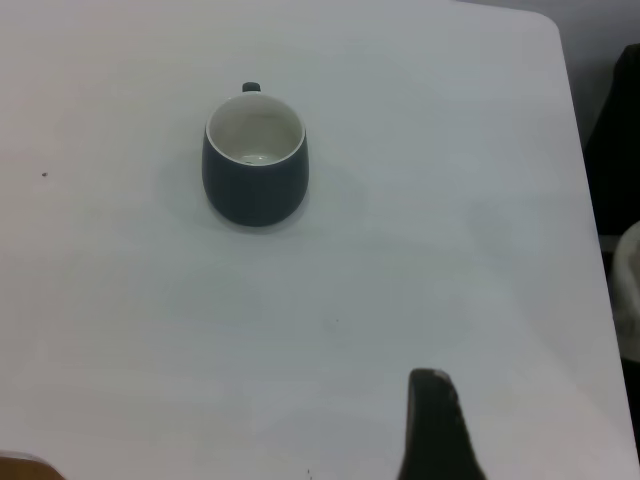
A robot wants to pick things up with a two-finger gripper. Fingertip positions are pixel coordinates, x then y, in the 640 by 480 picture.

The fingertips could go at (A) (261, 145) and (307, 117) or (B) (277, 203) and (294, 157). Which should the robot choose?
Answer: A

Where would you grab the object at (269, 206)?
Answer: [[188, 186], [244, 157]]

